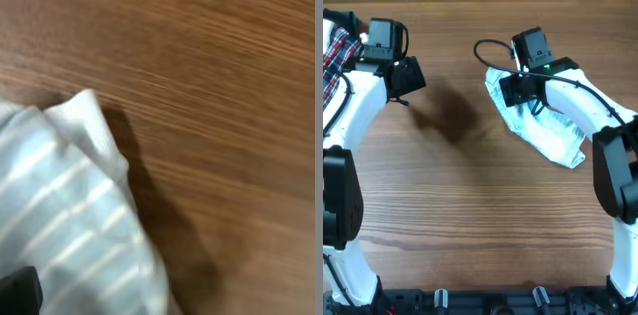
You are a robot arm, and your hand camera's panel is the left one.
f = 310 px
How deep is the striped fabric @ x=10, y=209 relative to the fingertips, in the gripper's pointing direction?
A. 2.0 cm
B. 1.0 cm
A.

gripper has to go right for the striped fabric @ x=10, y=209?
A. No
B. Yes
A.

